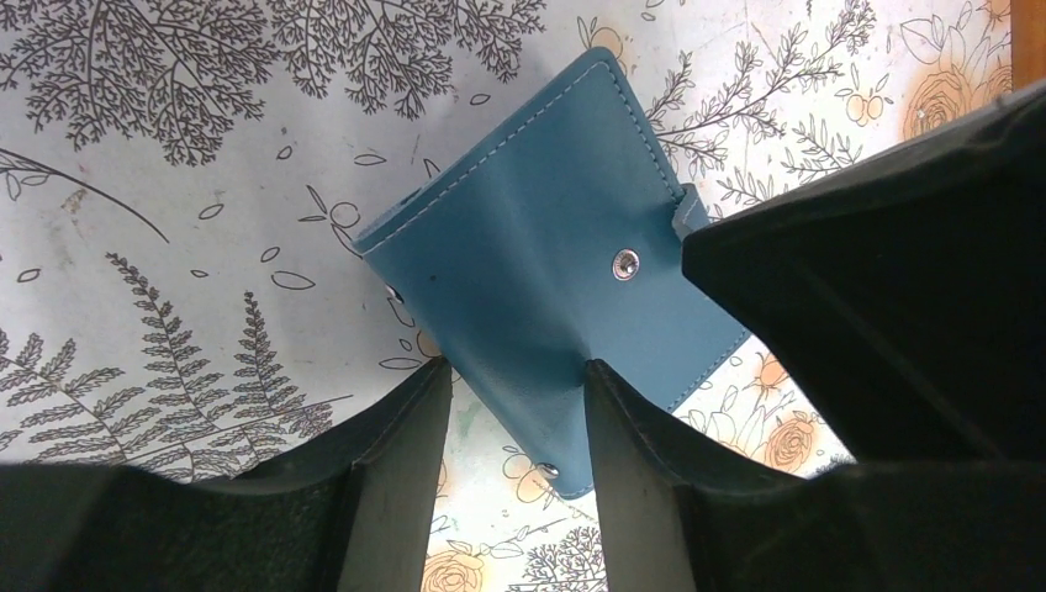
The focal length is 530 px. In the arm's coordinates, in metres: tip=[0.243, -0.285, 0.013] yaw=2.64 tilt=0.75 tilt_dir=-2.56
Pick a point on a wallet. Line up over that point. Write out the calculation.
Wallet: at (524, 253)
Where the gripper would land: (518, 368)
Error right in the image ≈ -0.002 m
Error up in the image ≈ 0.033 m
Image right, in the arm's axes = (cos(yaw), sin(yaw)) = (cos(2.64), sin(2.64)) = (-0.877, 0.481)
Image up, in the arm's axes = (-sin(yaw), cos(yaw)) = (-0.481, -0.877)
Move = error right × image right + error up × image up = -0.002 × (-0.877, 0.481) + 0.033 × (-0.481, -0.877) = (-0.014, -0.030) m
New position = tip + move = (0.243, -0.285) + (-0.014, -0.030) = (0.229, -0.315) m
Distance to move = √((-0.014)² + (-0.030)²) = 0.033 m
Already lined up (within 0.02 m)? 0.033 ≥ 0.02, so no
